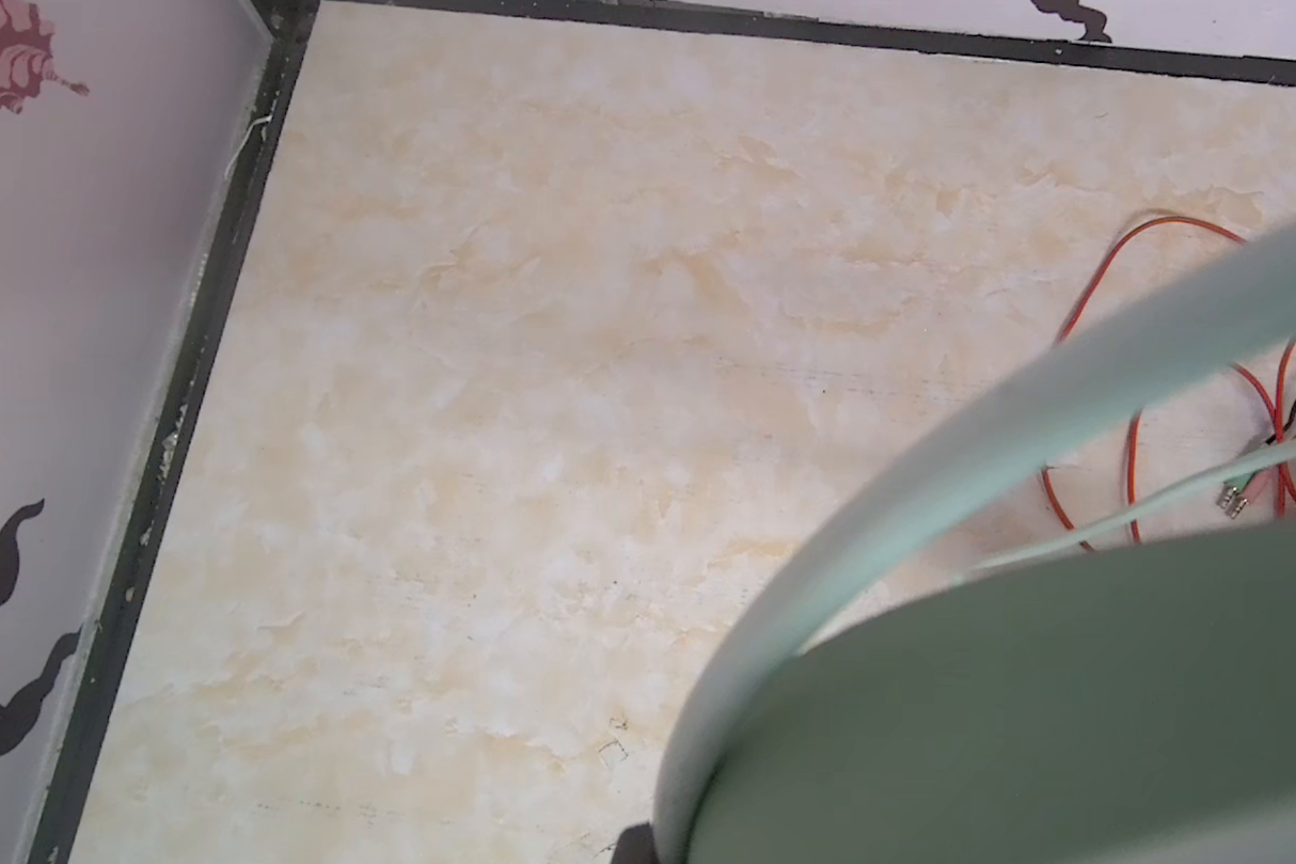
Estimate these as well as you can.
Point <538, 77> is 0 mm above the floor.
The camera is 429 mm above the floor.
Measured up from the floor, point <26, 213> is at 79 mm.
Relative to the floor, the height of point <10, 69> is 115 mm.
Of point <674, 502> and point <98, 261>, point <98, 261> is higher.
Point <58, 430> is 17 mm above the floor.
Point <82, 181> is 57 mm above the floor.
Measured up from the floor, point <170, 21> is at 42 mm.
